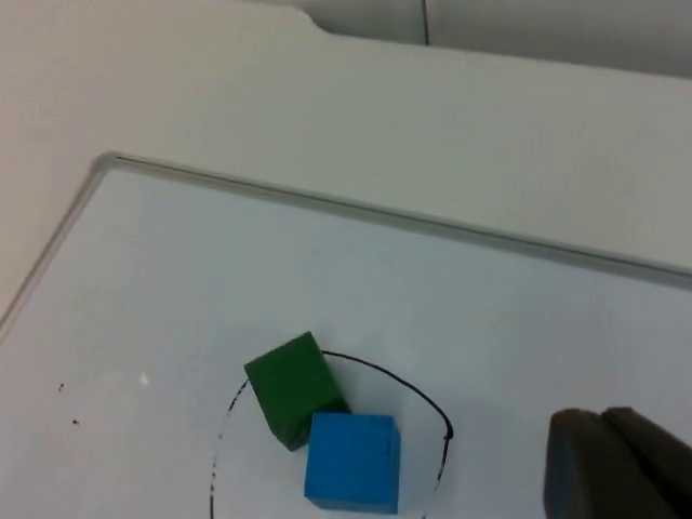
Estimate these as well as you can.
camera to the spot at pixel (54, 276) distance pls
roughly 22.2 inches
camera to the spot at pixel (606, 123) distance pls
roughly 20.6 inches
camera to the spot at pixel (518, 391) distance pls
roughly 17.3 inches
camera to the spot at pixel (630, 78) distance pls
roughly 21.2 inches
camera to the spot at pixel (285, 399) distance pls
roughly 16.2 inches
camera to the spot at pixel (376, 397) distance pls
roughly 17.9 inches
